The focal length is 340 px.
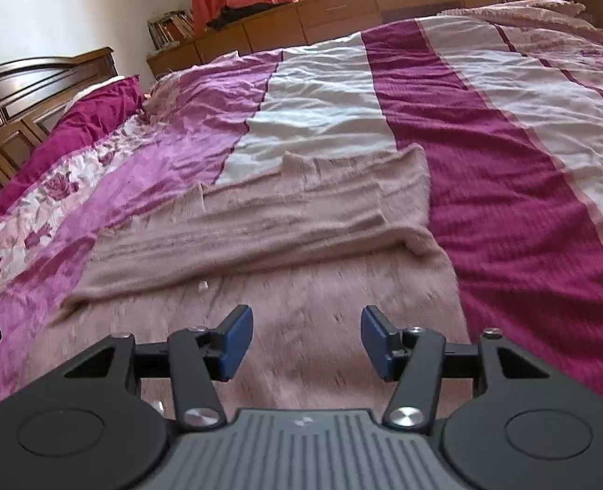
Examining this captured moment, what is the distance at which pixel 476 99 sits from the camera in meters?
0.51

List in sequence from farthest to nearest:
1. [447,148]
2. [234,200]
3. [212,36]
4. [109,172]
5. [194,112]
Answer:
[212,36] → [194,112] → [109,172] → [234,200] → [447,148]

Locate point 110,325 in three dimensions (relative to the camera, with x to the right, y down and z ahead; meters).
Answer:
(-0.209, 0.090, 0.334)

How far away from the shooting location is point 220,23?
210.5 cm

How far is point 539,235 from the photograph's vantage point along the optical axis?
250mm

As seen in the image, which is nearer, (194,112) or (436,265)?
(436,265)

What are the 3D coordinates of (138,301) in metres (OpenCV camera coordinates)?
(-0.180, 0.064, 0.353)

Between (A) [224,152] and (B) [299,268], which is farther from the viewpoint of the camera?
(A) [224,152]

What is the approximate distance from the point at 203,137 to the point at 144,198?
26.3 centimetres

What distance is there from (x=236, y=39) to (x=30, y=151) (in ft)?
5.41

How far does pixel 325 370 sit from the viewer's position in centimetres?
22.7

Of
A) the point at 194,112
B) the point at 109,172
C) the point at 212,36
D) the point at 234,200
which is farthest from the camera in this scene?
the point at 212,36

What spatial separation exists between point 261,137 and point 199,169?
0.455ft

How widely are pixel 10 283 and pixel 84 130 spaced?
30.25 inches

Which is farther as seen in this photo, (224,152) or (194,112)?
(194,112)

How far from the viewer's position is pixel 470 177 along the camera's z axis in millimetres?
348

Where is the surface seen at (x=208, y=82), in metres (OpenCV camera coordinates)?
(-0.329, -0.572, 1.103)

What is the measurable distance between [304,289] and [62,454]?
0.843ft

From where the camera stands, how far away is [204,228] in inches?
16.20

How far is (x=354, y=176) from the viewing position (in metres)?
0.41

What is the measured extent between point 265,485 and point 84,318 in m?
0.41

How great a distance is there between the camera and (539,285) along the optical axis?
209 millimetres

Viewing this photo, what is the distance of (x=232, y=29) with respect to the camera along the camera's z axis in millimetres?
2106
